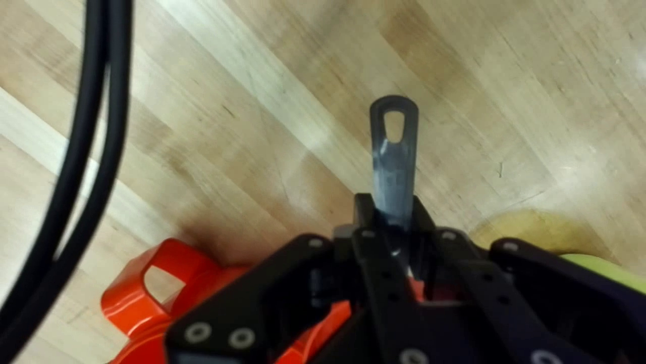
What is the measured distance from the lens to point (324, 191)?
252mm

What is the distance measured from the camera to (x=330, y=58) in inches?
8.68

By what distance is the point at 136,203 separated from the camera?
251mm

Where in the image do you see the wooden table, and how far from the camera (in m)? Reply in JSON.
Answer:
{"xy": [243, 166], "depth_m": 0.244}

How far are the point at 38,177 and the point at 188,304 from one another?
129 millimetres

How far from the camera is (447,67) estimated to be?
0.224m

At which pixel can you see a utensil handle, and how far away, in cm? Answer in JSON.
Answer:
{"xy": [395, 164], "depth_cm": 14.5}

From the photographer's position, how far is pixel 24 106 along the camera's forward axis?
0.221 meters

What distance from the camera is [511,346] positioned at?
7.3 cm

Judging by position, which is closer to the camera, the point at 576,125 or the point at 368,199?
the point at 368,199

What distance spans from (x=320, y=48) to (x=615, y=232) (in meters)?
0.250

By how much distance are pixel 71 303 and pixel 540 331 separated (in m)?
0.319

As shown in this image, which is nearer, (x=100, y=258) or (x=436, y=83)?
(x=436, y=83)

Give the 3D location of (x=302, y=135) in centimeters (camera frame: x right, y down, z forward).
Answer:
(-1.3, -3.0, 23.7)

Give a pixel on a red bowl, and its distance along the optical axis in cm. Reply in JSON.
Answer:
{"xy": [200, 285], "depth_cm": 24.7}

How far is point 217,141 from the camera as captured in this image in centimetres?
23.6

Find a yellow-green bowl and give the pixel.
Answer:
(608, 269)

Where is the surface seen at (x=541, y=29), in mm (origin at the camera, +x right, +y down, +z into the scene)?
(128, -89, 217)

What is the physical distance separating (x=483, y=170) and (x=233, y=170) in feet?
0.550

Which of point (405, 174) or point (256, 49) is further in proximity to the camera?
point (256, 49)

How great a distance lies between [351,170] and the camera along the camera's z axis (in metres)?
0.247
